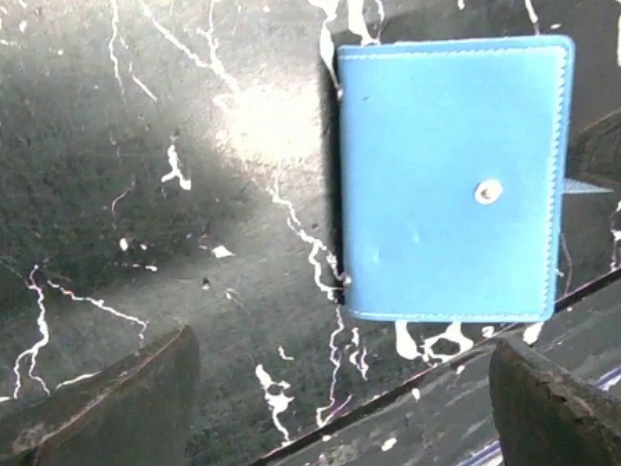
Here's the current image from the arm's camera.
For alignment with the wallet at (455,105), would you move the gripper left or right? Right
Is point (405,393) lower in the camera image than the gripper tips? Yes
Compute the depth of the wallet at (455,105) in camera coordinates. 0.211 metres
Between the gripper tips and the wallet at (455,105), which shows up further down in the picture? The gripper tips
